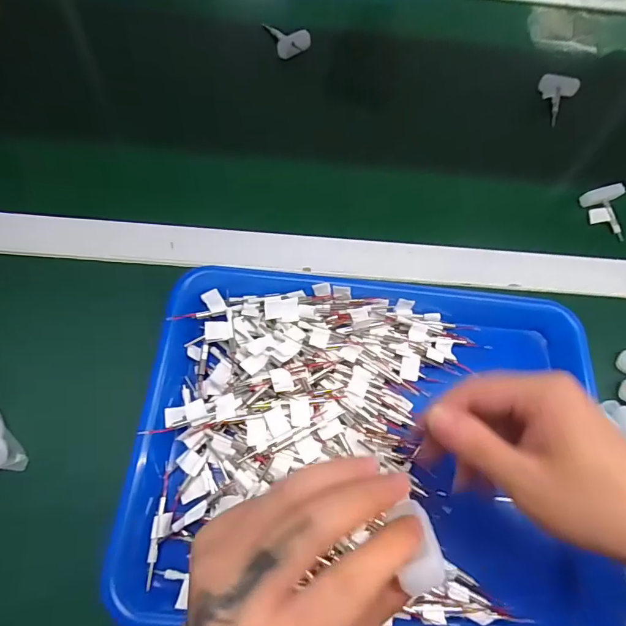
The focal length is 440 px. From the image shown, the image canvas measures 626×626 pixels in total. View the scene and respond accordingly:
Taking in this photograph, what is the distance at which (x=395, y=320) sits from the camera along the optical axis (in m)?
0.365

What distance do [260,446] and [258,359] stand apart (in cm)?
6.2

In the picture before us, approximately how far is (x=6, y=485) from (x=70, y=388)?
0.350ft

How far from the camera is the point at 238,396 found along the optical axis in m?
0.318

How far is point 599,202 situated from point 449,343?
23.3cm

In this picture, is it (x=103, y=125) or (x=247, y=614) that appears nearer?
(x=247, y=614)

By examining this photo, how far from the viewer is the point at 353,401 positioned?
0.331m

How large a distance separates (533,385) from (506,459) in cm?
4.2

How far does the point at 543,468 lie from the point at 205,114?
58.0 cm

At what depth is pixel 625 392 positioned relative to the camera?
0.355 m

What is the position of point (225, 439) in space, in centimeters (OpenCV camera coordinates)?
(-6.2, 9.0, 31.2)

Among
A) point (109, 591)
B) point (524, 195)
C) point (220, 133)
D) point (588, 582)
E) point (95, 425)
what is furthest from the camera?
point (220, 133)

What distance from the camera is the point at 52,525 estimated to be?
0.408 metres

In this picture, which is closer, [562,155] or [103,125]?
[103,125]

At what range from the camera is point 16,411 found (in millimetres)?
391

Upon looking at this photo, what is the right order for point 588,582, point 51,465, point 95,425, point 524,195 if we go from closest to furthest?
point 588,582, point 51,465, point 95,425, point 524,195

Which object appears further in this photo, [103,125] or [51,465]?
[103,125]

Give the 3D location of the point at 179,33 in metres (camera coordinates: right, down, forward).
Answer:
(-0.166, -0.347, 0.546)

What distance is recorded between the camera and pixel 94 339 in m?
0.485

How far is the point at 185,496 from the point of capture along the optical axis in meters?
0.308

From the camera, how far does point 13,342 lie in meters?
0.399

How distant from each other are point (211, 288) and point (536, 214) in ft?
1.407

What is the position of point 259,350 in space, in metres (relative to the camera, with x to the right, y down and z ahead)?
(-0.040, 0.028, 0.325)
